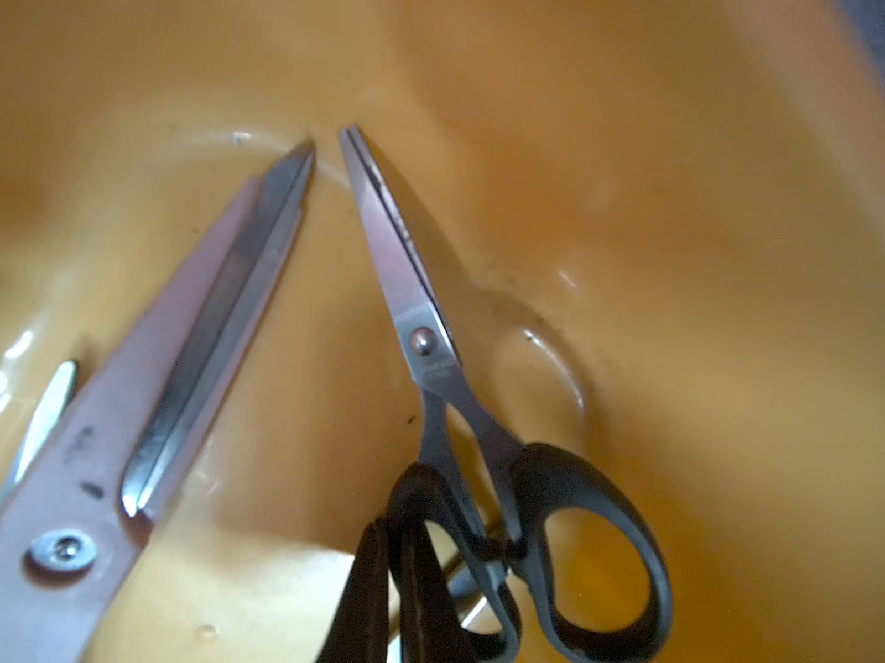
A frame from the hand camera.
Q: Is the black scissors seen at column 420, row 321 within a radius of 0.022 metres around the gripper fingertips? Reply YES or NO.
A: NO
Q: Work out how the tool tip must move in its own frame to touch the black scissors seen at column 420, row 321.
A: right by 0.006 metres, up by 0.051 metres and forward by 0.014 metres
